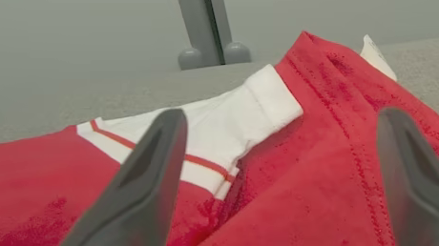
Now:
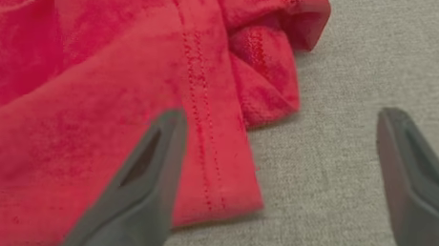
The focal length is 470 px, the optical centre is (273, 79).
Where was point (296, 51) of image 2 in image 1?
hidden
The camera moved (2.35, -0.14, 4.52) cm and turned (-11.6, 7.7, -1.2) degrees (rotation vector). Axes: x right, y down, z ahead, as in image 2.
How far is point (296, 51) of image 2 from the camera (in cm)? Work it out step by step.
Match in image 1: hidden, so can't triangulate
Depth ~ 21.9 cm
